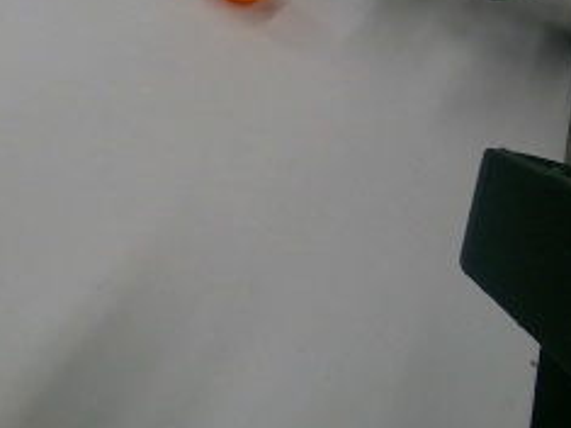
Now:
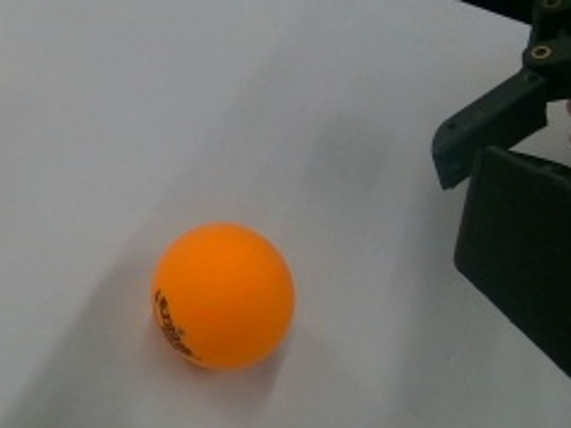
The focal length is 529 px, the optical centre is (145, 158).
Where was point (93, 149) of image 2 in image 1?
out of view
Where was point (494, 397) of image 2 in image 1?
[400, 49]
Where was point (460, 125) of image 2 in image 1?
out of view
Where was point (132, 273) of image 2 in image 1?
out of view
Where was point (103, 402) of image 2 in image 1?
[179, 8]
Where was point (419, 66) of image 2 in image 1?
out of view
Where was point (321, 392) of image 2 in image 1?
[299, 28]
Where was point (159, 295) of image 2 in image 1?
out of view
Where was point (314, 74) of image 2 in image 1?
out of view
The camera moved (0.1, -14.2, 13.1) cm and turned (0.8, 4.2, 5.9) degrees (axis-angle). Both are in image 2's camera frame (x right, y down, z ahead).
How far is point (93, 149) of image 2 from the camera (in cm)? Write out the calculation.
Match in image 1: out of view, so can't triangulate
Estimated depth: about 20.7 cm
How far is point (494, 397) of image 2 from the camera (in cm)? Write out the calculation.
Match in image 1: (400, 49)
Lens distortion: small
With the camera's turn undone = (400, 49) rotated by (-0.8, -4.2, -5.9) degrees = (342, 37)
Parallax in y = 37 - 397 = -360 px
Pixels from centre = 37 - 158 = -121 px
Depth = (focal length * move down - pixels from centre * move ahead) / parallax = (529 * (-14.2) - (-121) * 13.1) / (-360) = (-7511.8 - (-1585.1)) / (-360) = -5926.7 / (-360) = 16.5 cm
